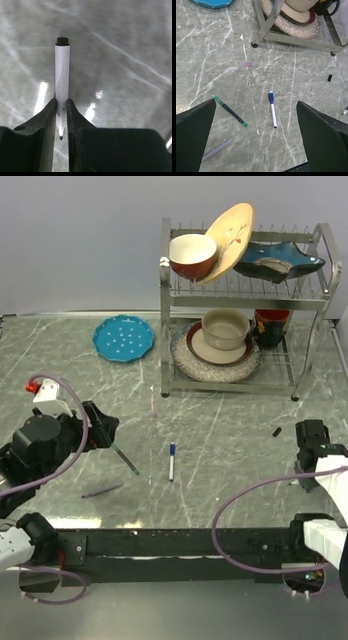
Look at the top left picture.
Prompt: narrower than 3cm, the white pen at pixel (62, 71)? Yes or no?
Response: yes

